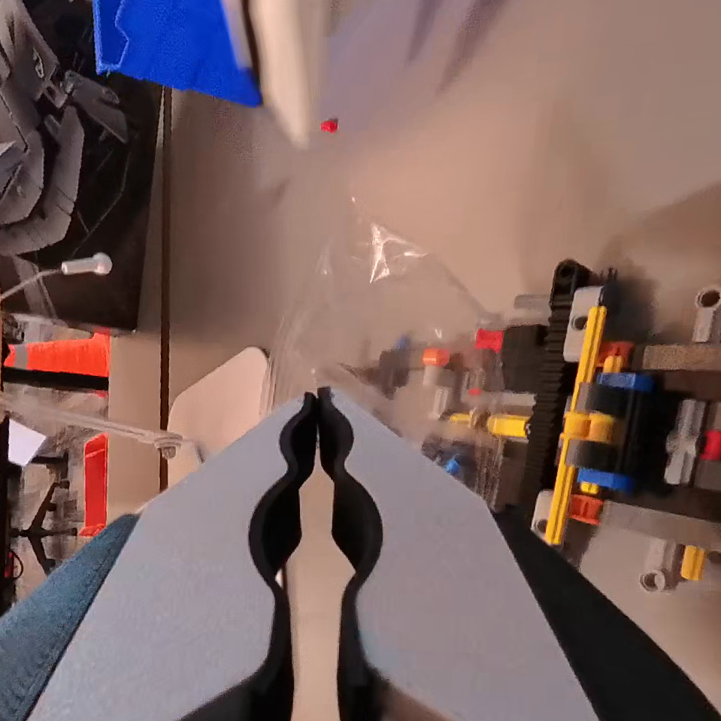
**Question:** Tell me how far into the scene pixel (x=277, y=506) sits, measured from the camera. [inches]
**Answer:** around 4 inches

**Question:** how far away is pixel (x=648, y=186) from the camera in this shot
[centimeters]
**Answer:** around 21 centimeters

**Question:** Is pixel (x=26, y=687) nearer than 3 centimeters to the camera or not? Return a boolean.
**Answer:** false

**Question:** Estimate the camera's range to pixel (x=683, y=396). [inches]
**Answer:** around 7 inches

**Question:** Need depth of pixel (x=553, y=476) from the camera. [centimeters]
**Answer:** around 20 centimeters

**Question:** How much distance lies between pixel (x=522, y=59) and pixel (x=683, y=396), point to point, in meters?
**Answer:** around 0.15 meters

